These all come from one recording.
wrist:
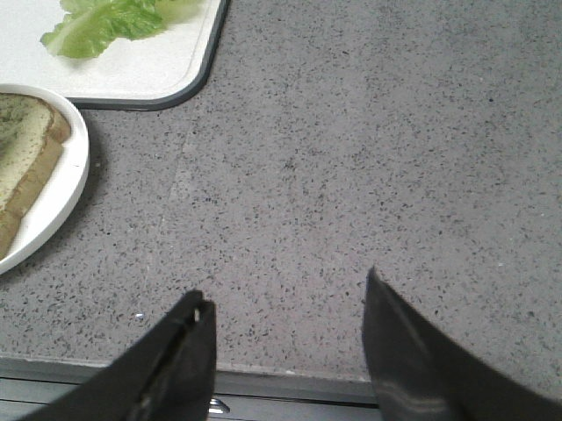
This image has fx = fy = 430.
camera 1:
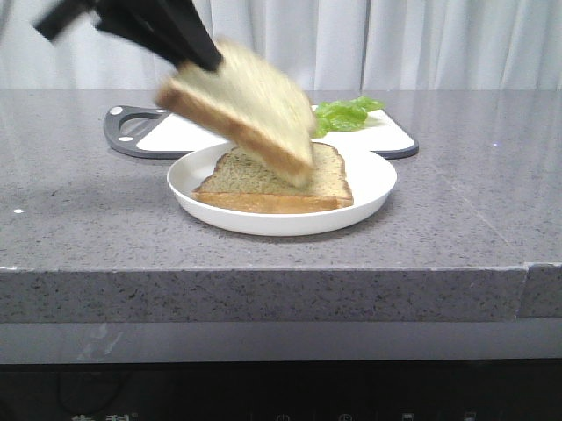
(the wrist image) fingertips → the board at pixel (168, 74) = 307 mm.
